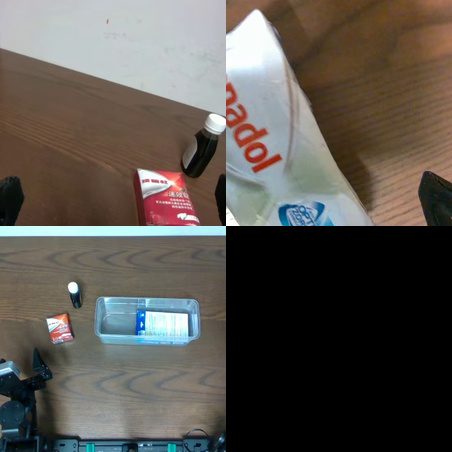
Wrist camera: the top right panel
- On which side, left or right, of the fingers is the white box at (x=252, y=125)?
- Should be left.
